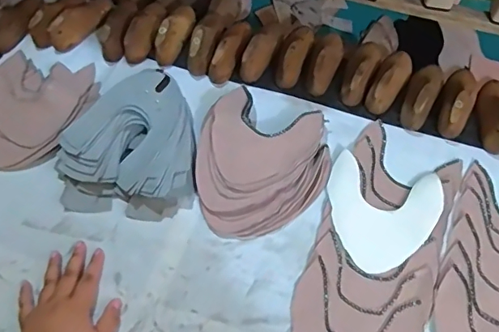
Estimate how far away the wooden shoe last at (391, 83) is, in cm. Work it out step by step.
Edges: (407, 53), (369, 112)
Real span: about 11.9 cm
Apparent span = sqrt((407 - 369)^2 + (112 - 53)^2) = 70 px
Focal length: about 470 px
Depth = focal length * real span / apparent span = 470 * 11.9 / 70 = 79.9 cm
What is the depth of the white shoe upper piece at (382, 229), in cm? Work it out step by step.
Edges: (352, 153), (352, 262)
Real span: about 15.8 cm
Apparent span = 262 - 153 = 109 px
Depth = focal length * real span / apparent span = 470 * 15.8 / 109 = 68.1 cm
